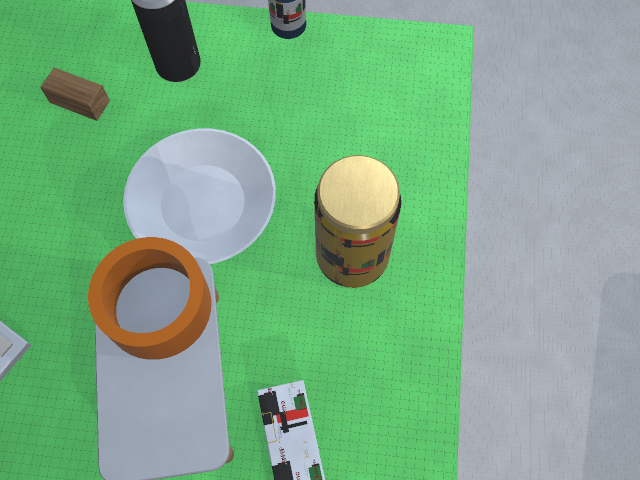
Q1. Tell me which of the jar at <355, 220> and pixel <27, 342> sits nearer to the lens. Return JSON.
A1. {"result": "jar at <355, 220>"}

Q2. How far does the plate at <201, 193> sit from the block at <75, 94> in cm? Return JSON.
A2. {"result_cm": 17.9}

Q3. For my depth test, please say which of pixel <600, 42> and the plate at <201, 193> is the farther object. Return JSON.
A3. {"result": "pixel <600, 42>"}

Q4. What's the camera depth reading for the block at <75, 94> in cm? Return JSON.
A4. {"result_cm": 79.8}

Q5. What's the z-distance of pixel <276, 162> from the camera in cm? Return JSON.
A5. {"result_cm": 80.2}

